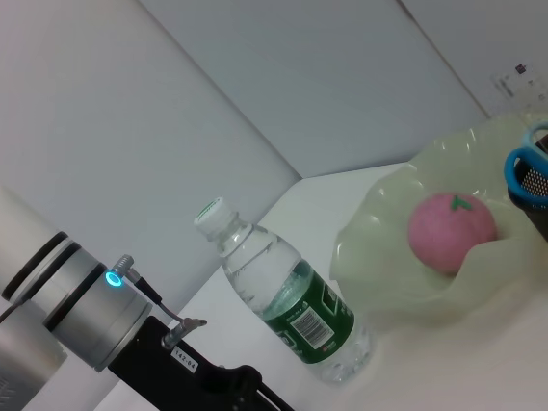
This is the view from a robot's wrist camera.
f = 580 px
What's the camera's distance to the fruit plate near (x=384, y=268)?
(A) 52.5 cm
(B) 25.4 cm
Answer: A
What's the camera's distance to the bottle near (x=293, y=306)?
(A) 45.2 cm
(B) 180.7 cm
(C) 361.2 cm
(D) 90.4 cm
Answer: A
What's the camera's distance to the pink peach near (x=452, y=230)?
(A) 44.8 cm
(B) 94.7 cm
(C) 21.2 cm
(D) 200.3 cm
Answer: A
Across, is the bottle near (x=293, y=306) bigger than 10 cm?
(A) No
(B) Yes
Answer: A
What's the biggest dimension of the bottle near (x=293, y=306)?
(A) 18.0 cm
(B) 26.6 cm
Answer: A
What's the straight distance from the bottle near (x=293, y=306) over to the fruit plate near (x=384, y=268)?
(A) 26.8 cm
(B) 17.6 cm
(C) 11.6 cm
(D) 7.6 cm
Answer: C
